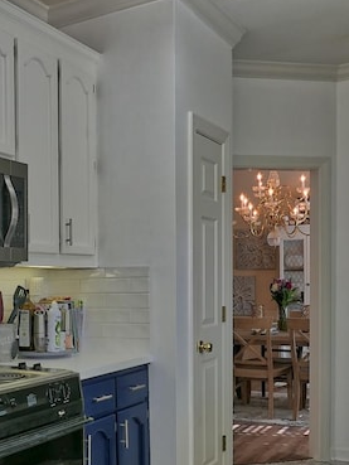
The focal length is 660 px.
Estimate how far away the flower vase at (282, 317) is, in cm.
648.0
